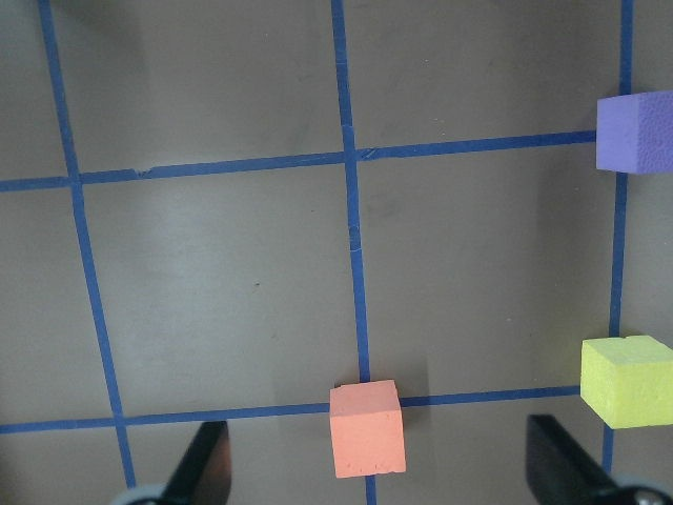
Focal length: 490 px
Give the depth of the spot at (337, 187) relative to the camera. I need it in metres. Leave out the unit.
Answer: 0.43
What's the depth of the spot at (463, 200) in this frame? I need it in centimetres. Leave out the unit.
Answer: 43
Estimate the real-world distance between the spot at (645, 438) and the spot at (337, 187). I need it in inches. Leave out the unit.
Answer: 16
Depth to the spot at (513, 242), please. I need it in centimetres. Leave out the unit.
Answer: 44
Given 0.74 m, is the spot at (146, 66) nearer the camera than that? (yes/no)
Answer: Yes.
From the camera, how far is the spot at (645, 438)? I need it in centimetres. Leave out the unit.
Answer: 49
